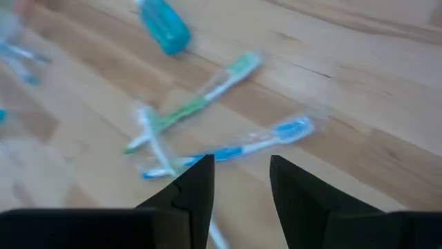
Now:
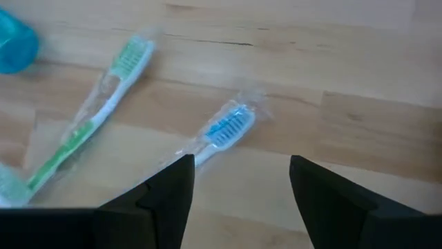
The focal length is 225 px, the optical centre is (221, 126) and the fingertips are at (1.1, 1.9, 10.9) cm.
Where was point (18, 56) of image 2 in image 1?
[176, 45]
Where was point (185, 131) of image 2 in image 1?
[262, 122]
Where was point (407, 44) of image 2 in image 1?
out of view
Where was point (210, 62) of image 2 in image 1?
[295, 81]
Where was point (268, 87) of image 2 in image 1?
[331, 111]
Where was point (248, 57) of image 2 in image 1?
[324, 85]
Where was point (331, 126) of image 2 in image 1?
[368, 154]
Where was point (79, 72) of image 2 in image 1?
[207, 64]
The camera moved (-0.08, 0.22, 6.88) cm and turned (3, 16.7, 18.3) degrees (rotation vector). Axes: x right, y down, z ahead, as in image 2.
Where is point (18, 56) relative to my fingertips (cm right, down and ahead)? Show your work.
In image 1: (176, 45)
Lens distortion: small
With the camera's turn undone = (176, 45) rotated by (-3, -16.7, -18.3) degrees = (79, 80)
Disparity in x = 79 − 18 = 61 px
Pixels from centre = 79 − 221 = -142 px
Depth = (focal length × move right − pixels from centre × move ahead) / disparity = (225 × (-0.08) − (-142) × 6.88) / 61 = (-18 − (-976.96)) / 61 = 958.96 / 61 = 15.7 cm
Right of the camera = (x − centre x) × depth / focal length = (18 − 221) × 15.7 / 225 = -14.2 cm
Down from the camera = (y − centre y) × depth / focal length = (56 − 126) × 15.7 / 225 = -4.9 cm
Offset = (right, down, depth) − fingertips = (-14.2, -4.9, 15.7) − (1.1, 1.9, 10.9) = (-15.3, -6.8, 4.8) cm
Between the fingers? no
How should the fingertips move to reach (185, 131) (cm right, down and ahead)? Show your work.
In image 1: (262, 122)
Lens distortion: small
With the camera's turn undone = (262, 122) rotated by (-3, -16.7, -18.3) degrees = (196, 131)
Disparity in x = 196 − 185 = 11 px
Pixels from centre = 196 − 221 = -25 px
Depth = (focal length × move right − pixels from centre × move ahead) / disparity = (225 × (-0.08) − (-25) × 6.88) / 11 = (-18 − (-172)) / 11 = 154 / 11 = 14.0 cm
Right of the camera = (x − centre x) × depth / focal length = (185 − 221) × 14.0 / 225 = -2.2 cm
Down from the camera = (y − centre y) × depth / focal length = (131 − 126) × 14.0 / 225 = 0.3 cm
Offset = (right, down, depth) − fingertips = (-2.2, 0.3, 14.0) − (1.1, 1.9, 10.9) = (-3.3, -1.6, 3.1) cm
Between the fingers? no
